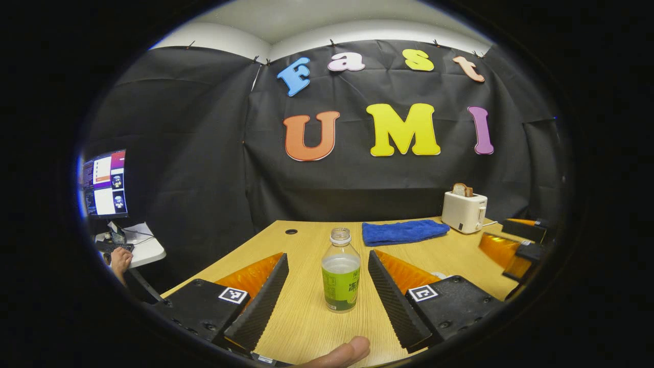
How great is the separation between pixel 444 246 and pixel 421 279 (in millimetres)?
459

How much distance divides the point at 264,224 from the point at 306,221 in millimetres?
247

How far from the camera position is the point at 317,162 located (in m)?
0.739

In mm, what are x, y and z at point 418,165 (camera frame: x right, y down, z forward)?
(400, -107, 633)

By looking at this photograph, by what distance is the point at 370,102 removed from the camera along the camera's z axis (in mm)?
654

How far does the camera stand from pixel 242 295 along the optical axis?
0.063 m

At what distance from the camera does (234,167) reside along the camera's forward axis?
0.728 meters

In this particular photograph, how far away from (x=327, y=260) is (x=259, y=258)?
298 mm

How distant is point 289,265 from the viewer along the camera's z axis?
1.244 feet

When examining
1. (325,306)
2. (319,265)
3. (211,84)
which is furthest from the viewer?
(211,84)

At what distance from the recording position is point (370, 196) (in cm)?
69.5

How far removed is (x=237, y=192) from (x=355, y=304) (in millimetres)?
754

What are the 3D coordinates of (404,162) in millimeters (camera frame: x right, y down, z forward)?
(338, -123, 646)

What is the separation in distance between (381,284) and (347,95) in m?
0.850

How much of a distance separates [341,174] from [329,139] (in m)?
0.193

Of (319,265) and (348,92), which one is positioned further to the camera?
(348,92)

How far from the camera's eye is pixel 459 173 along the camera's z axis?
1.942 ft

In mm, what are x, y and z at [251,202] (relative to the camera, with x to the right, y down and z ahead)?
(-398, 89, 797)

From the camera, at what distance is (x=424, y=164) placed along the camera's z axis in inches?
24.64

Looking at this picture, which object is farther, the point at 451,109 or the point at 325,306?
the point at 451,109

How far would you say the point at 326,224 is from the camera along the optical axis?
0.710m

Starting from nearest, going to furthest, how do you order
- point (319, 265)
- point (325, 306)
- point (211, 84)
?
point (325, 306) → point (319, 265) → point (211, 84)

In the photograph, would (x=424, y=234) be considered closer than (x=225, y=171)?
Yes
